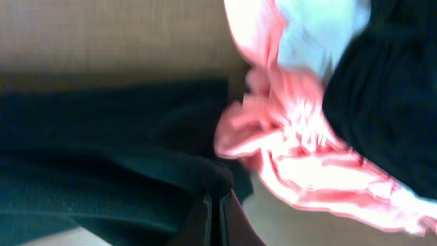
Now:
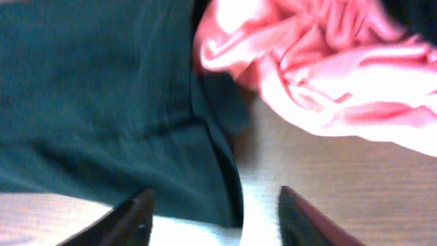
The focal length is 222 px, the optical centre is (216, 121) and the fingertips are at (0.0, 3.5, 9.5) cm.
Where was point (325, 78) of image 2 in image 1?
[301, 170]
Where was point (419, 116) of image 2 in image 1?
[364, 199]
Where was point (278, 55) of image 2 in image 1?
[270, 151]
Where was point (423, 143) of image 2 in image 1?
[368, 219]
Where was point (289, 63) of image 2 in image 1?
[277, 157]
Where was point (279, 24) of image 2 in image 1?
[270, 132]
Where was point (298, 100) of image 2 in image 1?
[283, 182]
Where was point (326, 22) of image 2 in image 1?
[301, 135]
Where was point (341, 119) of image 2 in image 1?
[313, 197]
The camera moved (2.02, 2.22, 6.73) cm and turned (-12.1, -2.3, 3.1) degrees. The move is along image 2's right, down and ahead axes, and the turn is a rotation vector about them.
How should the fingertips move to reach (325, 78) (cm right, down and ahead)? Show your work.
Same point in image 1: (301, 170)
Lens distortion: small
Corrected for the turn = (301, 170) rotated by (12.1, 2.3, -3.1) degrees = (311, 118)
Shift in y = 118 - 78 = 40 px
Pixels from centre = 118 - 121 = -3 px
Depth = (focal length × move down - pixels from centre × move ahead) / shift = (222 × 2.22 - (-3) × 6.73) / 40 = (492.84 - (-20.19)) / 40 = 513.03 / 40 = 12.8 cm
Right of the camera = (x - centre x) × depth / focal length = (325 - 216) × 12.8 / 222 = 6.3 cm
Down from the camera = (y - centre y) × depth / focal length = (78 - 121) × 12.8 / 222 = -2.5 cm
Offset = (right, down, depth) - fingertips = (6.3, -2.5, 12.8) - (0.0, 3.5, 9.5) = (6.3, -6.0, 3.3) cm
Between the fingers? no
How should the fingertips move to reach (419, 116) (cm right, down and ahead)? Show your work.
Same point in image 1: (364, 199)
Lens distortion: small
Corrected for the turn = (364, 199) rotated by (12.1, 2.3, -3.1) degrees = (373, 143)
Shift in x = 373 - 419 = -46 px
Pixels from centre = 373 - 216 = 157 px
Depth = (focal length × move right - pixels from centre × move ahead) / shift = (222 × 2.02 - 157 × 6.73) / (-46) = (448.44 - 1056.61) / (-46) = -608.17 / (-46) = 13.2 cm
Right of the camera = (x - centre x) × depth / focal length = (419 - 216) × 13.2 / 222 = 12.1 cm
Down from the camera = (y - centre y) × depth / focal length = (116 - 121) × 13.2 / 222 = -0.3 cm
Offset = (right, down, depth) - fingertips = (12.1, -0.3, 13.2) - (0.0, 3.5, 9.5) = (12.1, -3.8, 3.7) cm
Between the fingers? no
